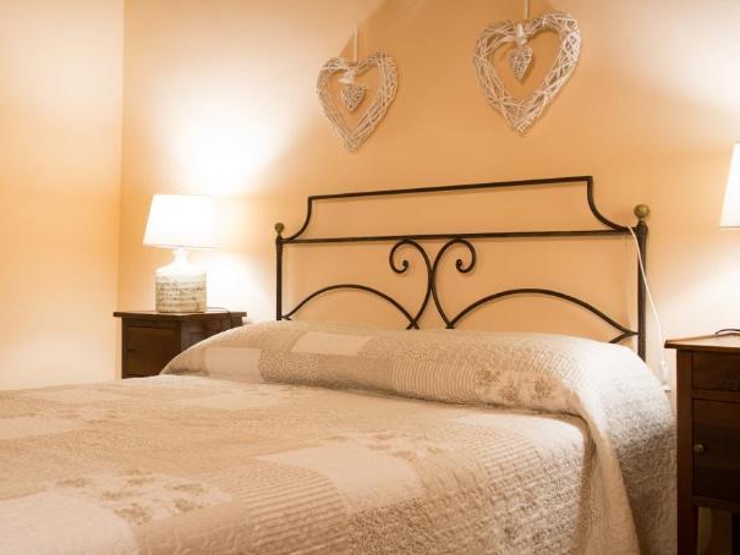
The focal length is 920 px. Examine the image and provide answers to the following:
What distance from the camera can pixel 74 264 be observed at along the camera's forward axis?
4021mm

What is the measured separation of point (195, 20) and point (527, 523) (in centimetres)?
277

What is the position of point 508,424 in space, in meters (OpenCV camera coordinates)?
(0.29, 0.32, 2.02)

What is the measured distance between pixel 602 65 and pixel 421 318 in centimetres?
97

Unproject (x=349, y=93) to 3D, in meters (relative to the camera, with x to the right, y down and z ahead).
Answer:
(-0.08, -0.65, 3.26)

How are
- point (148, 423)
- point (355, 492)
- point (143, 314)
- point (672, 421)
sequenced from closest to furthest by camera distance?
point (355, 492), point (148, 423), point (672, 421), point (143, 314)

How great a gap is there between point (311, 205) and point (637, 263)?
4.16 ft

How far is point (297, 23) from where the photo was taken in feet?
11.4

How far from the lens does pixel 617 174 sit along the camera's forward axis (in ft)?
8.74

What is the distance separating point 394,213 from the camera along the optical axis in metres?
3.16

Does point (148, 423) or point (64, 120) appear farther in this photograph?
point (64, 120)

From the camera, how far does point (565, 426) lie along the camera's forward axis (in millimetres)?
2088

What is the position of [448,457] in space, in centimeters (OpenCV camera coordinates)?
(14, 34, 175)

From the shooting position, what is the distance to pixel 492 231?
9.51ft

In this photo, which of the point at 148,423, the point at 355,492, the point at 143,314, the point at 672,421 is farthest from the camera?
the point at 143,314

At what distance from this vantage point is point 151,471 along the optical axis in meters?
1.49

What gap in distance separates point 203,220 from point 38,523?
2.46 m

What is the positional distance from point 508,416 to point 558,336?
36cm

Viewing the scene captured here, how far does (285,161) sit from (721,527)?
1945mm

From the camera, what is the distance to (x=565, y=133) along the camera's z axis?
109 inches

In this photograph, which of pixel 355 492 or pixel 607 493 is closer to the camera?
pixel 355 492

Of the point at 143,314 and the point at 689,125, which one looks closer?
the point at 689,125

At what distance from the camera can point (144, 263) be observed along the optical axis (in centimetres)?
408
